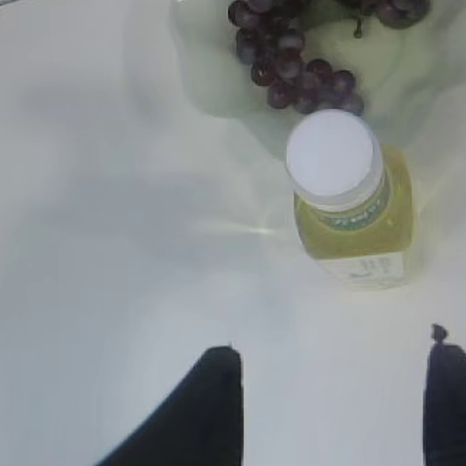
Suppose you drive the end effector forward by 14 inches. Would you still come up short of the bottle seen at (352,181)? No.
